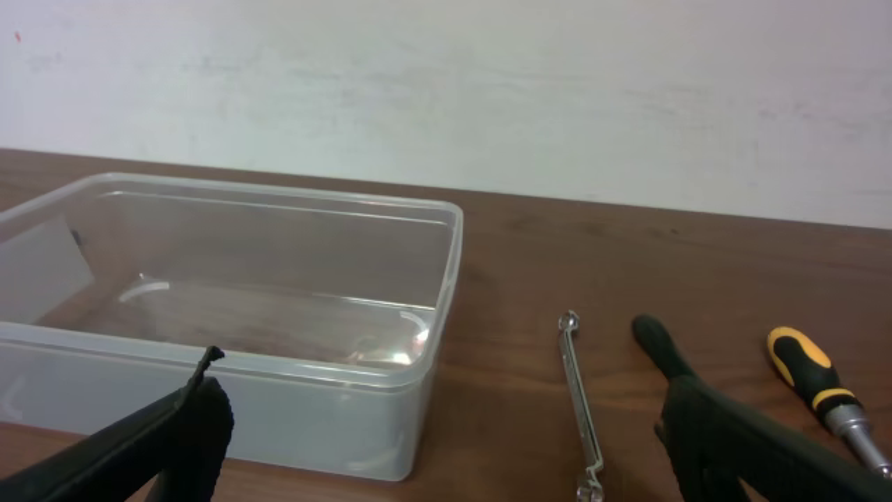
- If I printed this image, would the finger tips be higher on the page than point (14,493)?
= yes
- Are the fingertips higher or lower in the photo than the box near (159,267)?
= lower
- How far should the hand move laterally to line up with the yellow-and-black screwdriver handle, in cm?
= right: 25.6
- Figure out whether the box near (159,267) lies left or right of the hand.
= left
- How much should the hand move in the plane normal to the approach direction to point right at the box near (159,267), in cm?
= left: 25.4, down: 11.0
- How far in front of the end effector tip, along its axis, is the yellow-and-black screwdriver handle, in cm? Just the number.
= 18.6
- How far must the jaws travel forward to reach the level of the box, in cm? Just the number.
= 28.4
